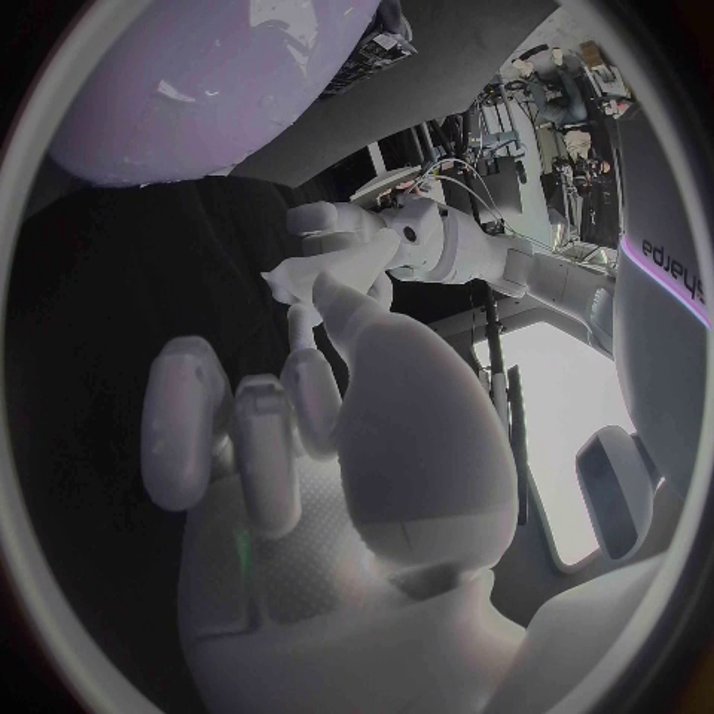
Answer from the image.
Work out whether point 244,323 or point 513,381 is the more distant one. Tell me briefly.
Point 244,323, by depth.
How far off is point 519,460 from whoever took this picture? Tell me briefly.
It's about 38.3 centimetres away.
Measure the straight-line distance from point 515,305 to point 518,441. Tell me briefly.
That's roughly 263.2 centimetres.
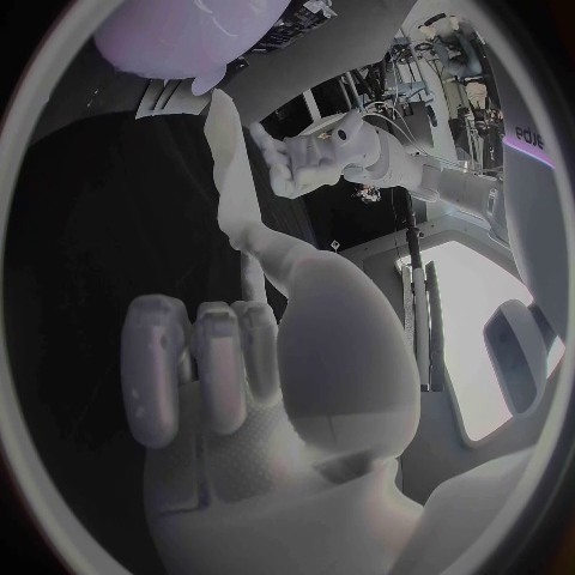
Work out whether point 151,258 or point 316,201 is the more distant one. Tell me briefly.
Point 316,201, by depth.
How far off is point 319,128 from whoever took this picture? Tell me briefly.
It's about 110.9 centimetres away.
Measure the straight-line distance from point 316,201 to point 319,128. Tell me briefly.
That's roughly 154.6 centimetres.
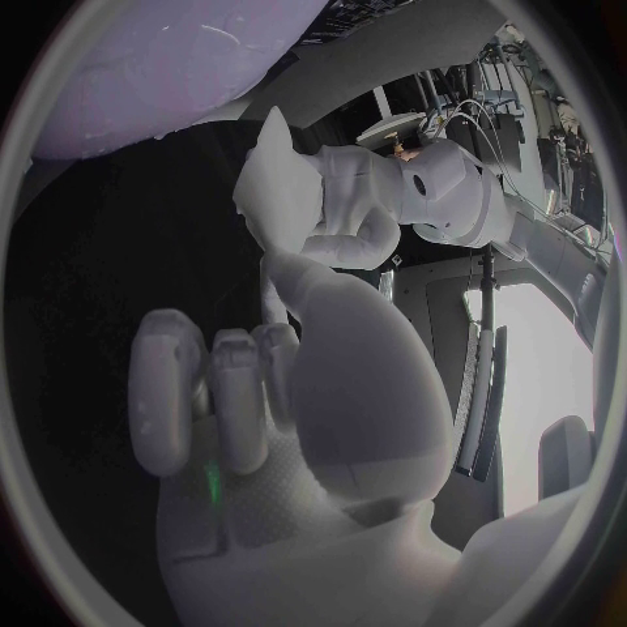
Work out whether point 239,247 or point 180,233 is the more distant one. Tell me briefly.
Point 239,247, by depth.
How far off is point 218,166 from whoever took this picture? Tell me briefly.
It's about 55.6 centimetres away.
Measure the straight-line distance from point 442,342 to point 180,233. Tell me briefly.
That's roughly 204.1 centimetres.
